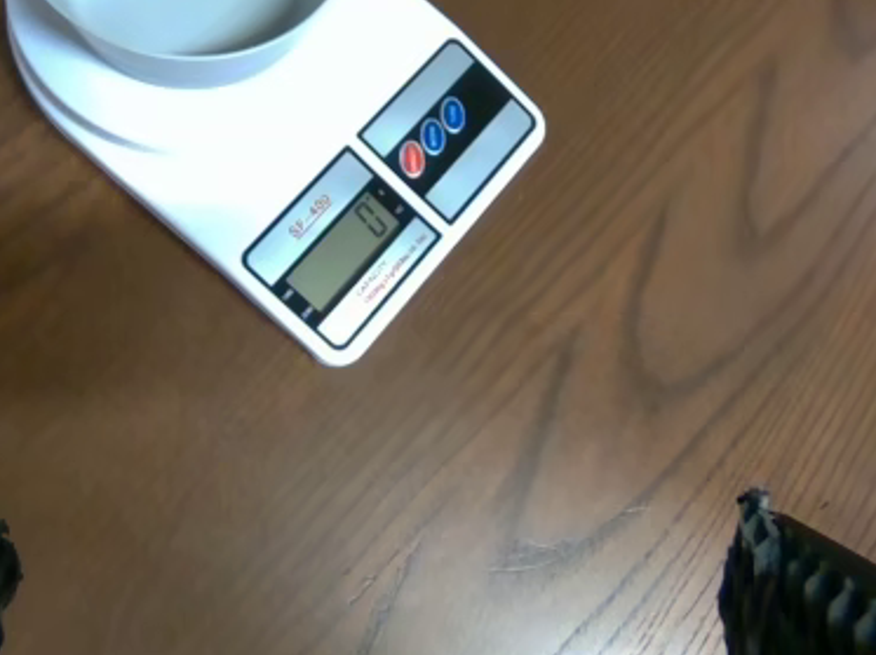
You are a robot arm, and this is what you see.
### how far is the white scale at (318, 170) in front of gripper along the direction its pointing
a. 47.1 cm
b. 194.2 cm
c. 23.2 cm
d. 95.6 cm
c.

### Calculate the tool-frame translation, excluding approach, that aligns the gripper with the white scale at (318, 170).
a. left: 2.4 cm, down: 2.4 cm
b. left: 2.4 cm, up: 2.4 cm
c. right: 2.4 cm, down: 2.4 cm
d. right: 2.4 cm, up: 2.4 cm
a.

